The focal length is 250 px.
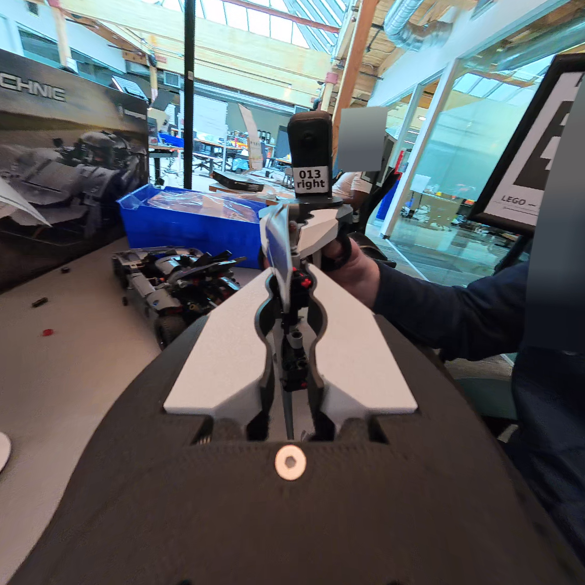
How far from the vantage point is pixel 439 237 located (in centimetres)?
408.9

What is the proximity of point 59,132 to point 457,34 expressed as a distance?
16.321 ft

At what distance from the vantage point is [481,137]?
3303 mm

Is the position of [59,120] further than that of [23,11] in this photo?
No

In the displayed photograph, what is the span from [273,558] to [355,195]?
1982mm

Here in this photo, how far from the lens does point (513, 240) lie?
369.9 cm

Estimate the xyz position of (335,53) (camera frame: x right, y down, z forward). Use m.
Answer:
(0.836, -4.669, 4.794)

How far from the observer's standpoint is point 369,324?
0.090m

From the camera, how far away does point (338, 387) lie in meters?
0.068

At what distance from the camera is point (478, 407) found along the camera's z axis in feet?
1.429

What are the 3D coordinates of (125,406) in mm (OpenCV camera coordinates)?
(-43, 29, 63)

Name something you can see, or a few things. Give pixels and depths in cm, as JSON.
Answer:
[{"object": "curved grey panel", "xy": [278, 253], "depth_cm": 11.4}, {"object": "blue bin", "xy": [189, 225], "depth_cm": 44.8}, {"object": "part-built dark lego car", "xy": [177, 281], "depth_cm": 28.4}]

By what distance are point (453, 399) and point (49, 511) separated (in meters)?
0.247

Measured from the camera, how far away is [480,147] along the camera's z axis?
130.26 inches

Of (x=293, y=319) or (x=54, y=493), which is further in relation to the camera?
(x=54, y=493)

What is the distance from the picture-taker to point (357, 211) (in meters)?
1.878

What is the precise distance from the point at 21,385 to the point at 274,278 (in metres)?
0.272

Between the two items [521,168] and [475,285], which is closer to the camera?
[475,285]
